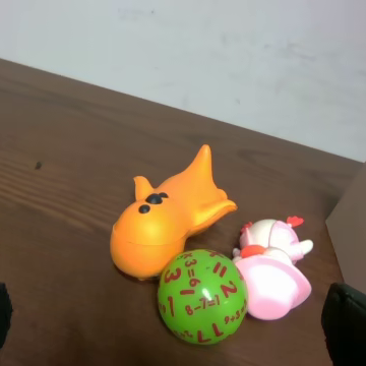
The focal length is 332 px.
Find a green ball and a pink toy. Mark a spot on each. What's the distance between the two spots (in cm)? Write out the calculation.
Green ball: pixel (201, 298), depth ≈ 21.3 cm
Pink toy: pixel (271, 269), depth ≈ 25.3 cm
Gap across the image ≈ 5.9 cm
Depth gap = 25.3 - 21.3 = 4.0 cm
Distance = √(gap across the image² + depth gap²) = √(5.9² + 4.0²) = 7.1 cm
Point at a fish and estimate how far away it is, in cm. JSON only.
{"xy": [164, 213], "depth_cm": 25.5}
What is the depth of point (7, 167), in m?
0.370
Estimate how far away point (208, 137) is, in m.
0.538
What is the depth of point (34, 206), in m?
0.329
